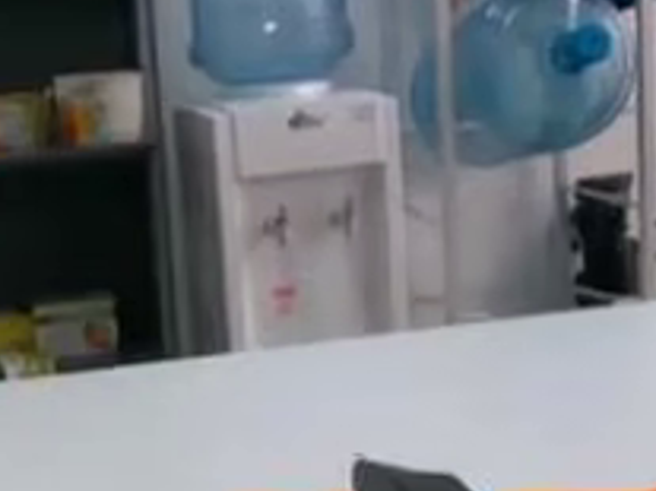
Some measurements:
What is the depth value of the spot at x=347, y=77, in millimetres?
I'd say 1950 millimetres.

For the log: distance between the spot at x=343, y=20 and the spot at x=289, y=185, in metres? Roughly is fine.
They're about 0.29 metres apart.

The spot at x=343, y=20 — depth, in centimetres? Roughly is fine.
That's 171 centimetres.

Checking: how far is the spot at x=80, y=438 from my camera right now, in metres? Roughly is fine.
Close to 0.54 metres.

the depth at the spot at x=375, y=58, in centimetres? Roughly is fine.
Looks like 193 centimetres.

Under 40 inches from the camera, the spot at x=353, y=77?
nope

